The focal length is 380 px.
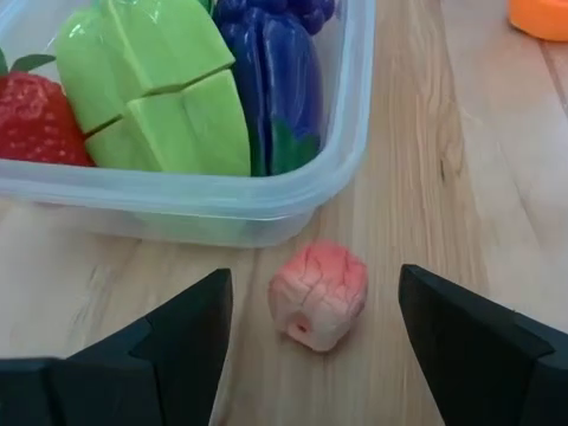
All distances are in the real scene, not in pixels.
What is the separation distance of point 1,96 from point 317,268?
0.092 m

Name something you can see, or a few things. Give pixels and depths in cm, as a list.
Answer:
- tupperware [252,201]: 8.2 cm
- strawberry [8,118]: 9.4 cm

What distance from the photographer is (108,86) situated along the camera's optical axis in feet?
0.335

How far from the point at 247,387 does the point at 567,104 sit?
0.174m

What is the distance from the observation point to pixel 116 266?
13.1cm

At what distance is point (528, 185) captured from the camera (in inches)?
5.67

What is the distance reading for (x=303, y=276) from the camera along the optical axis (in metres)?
0.102

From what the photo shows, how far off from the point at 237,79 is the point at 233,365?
0.095 m

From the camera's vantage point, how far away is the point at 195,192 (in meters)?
0.083

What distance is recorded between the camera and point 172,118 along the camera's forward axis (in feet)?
0.339

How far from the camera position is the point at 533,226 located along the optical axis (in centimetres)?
13.4

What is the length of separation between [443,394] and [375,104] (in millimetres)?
125

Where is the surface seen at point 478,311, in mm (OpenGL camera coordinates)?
(38, -19, -75)

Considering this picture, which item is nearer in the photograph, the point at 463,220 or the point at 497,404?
the point at 497,404

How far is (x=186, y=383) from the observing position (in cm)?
6.9

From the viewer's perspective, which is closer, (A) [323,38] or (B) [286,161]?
(B) [286,161]

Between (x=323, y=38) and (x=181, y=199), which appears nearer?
(x=181, y=199)

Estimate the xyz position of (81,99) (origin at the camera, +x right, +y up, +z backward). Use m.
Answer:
(-0.057, 0.032, -0.107)
